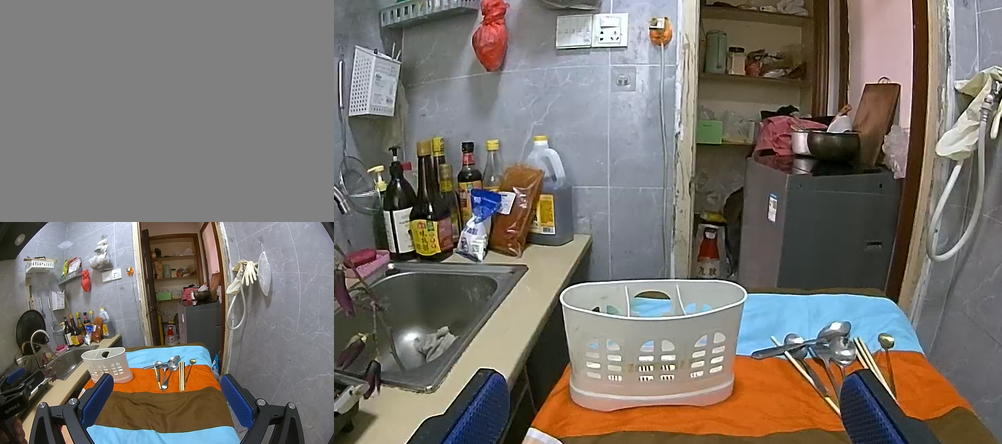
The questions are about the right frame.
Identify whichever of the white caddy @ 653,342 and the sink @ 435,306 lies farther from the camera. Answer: sink
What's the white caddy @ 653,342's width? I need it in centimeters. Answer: 17.8
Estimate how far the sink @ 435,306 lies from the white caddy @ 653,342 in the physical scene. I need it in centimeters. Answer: 63.1
